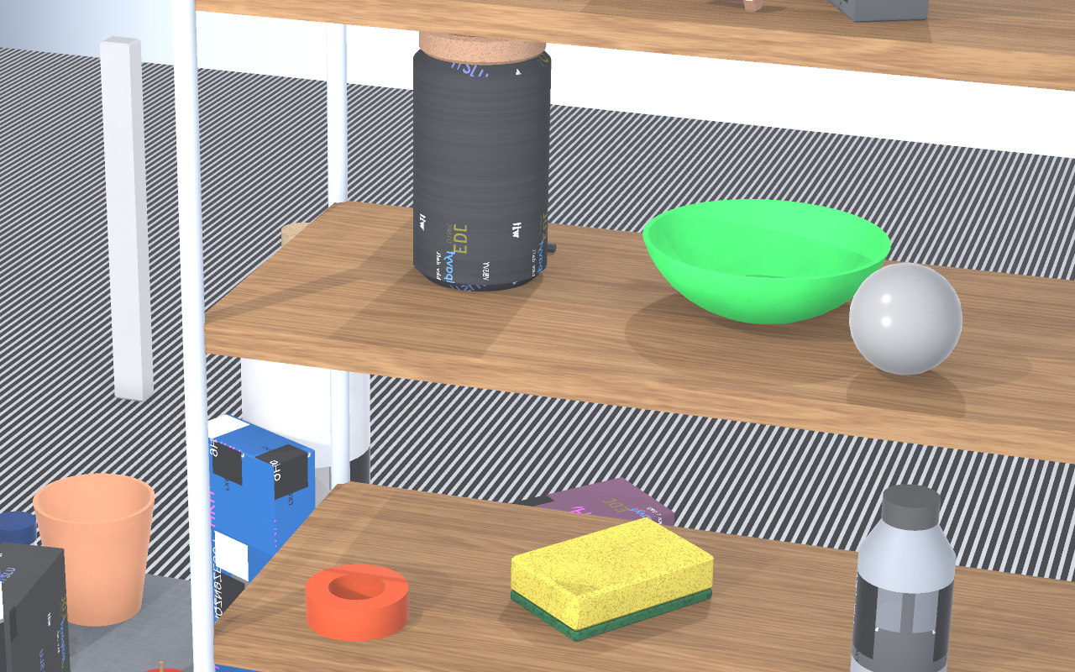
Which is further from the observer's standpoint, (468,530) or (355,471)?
(355,471)

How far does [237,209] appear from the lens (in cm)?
553.4

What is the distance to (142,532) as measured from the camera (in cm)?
186.0

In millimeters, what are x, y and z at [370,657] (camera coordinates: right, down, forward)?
(-91, 175, 1416)

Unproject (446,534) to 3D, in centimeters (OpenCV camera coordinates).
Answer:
(-5.5, 11.9, 156.1)

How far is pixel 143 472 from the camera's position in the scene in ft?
13.977

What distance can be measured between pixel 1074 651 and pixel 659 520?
1.207ft

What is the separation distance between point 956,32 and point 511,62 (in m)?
0.259

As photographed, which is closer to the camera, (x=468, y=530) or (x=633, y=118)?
(x=468, y=530)

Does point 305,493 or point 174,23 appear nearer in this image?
point 174,23

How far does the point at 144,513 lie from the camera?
1.855 metres

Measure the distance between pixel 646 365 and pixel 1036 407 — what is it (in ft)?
0.644

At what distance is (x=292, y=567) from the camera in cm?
151.6

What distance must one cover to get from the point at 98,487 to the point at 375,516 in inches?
15.57

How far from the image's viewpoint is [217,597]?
70.04 inches

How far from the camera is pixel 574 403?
14.987 ft

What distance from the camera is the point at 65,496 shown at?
6.236 feet

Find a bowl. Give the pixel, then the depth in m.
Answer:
(765, 253), 1.449 m
